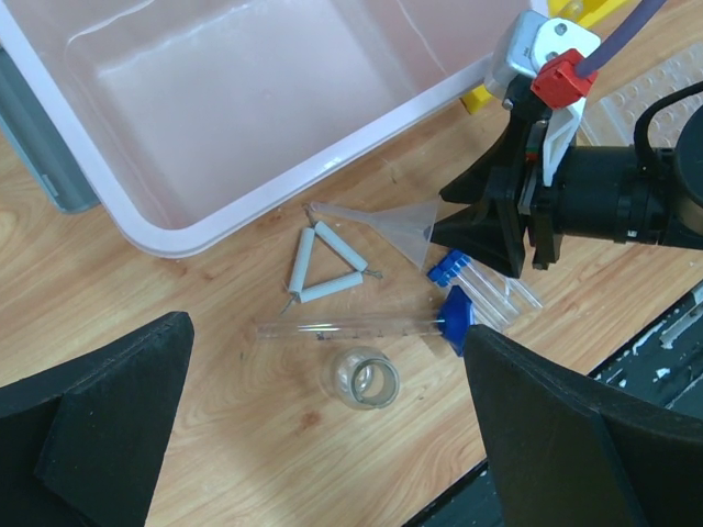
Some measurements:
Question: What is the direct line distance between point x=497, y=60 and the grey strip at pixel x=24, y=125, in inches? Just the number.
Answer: 9.8

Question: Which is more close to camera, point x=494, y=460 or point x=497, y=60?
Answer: point x=494, y=460

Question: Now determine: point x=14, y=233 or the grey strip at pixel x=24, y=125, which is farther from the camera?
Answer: point x=14, y=233

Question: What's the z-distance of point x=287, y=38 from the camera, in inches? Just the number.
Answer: 16.2

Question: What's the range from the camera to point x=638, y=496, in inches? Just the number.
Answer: 2.6

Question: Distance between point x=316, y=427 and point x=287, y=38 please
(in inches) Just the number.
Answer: 13.0

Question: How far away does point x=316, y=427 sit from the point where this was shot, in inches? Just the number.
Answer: 15.0

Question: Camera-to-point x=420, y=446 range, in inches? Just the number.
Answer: 15.7

